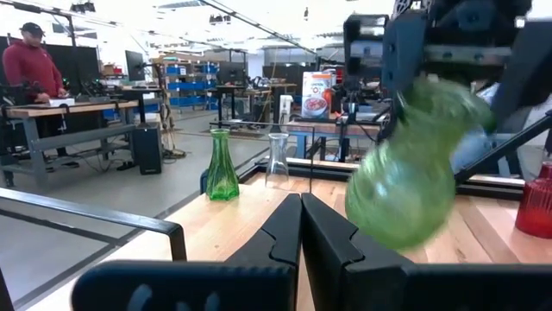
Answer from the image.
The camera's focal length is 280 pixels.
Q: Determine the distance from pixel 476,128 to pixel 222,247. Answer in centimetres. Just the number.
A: 32.0
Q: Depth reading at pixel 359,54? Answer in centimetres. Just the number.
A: 24.3
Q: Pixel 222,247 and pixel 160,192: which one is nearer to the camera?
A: pixel 222,247
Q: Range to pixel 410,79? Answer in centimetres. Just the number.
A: 19.0
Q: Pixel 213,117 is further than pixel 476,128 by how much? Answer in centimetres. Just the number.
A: 531.7
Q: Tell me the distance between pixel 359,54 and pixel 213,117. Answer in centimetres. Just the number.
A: 544.7
